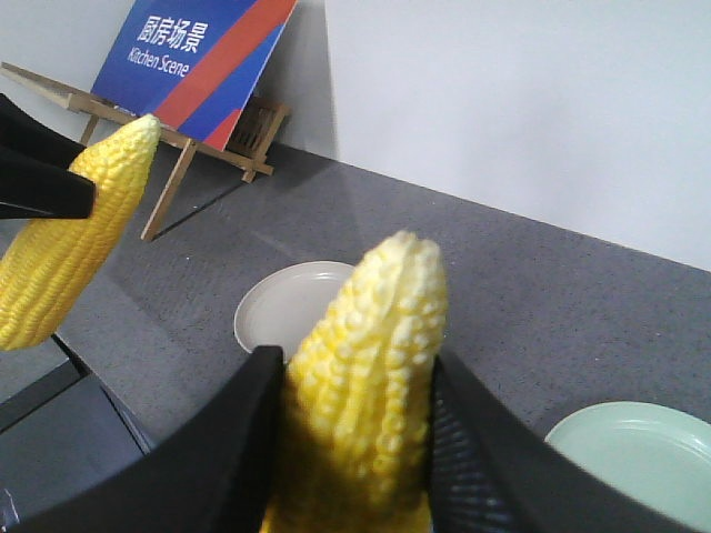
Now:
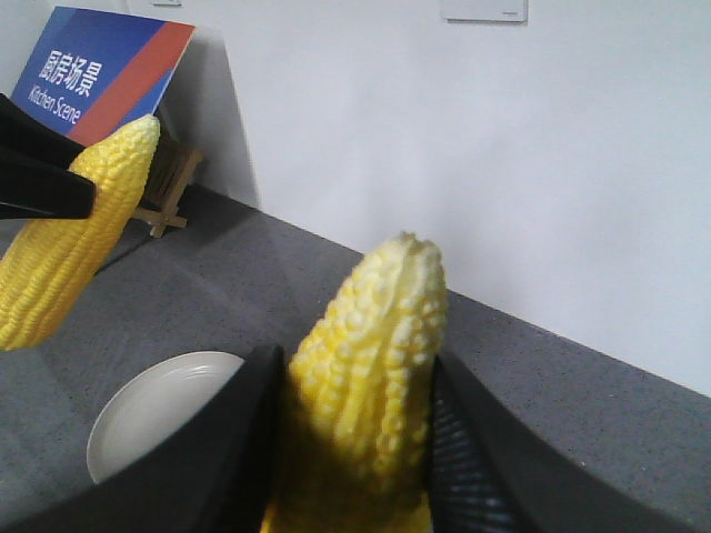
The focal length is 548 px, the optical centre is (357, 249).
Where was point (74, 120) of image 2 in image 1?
[183, 73]
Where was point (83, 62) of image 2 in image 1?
[187, 24]
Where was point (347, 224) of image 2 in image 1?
[426, 165]
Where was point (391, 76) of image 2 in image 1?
[485, 21]
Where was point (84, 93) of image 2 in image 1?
[192, 50]
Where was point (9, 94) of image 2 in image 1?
[105, 57]
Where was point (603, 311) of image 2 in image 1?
[670, 221]
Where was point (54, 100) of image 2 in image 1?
[158, 58]
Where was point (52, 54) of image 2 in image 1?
[150, 19]
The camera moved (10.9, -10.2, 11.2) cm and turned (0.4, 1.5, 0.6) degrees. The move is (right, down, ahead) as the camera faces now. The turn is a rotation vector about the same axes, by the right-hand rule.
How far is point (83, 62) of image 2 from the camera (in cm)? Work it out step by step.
In image 1: (187, 24)
Lens distortion: small
Corrected for the turn = (187, 24) rotated by (-0.4, -1.5, -0.6) degrees = (169, 28)
Disparity in x = 169 - 83 = 86 px
Pixels from centre = 169 - 357 = -188 px
Depth = (focal length · move right - pixels from centre · move ahead) / disparity = (548 · 10.9 - (-188) · 11.2) / 86 = (5973.2 - (-2105.6)) / 86 = 8078.8 / 86 = 93.9 cm
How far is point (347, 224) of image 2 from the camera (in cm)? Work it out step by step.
In image 1: (426, 165)
Lens distortion: small
Corrected for the turn = (426, 165) rotated by (-0.4, -1.5, -0.6) degrees = (411, 169)
Disparity in x = 411 - 347 = 64 px
Pixels from centre = 411 - 357 = 54 px
Depth = (focal length · move right - pixels from centre · move ahead) / disparity = (548 · 10.9 - 54 · 11.2) / 64 = (5973.2 - 604.8) / 64 = 5368.4 / 64 = 83.9 cm
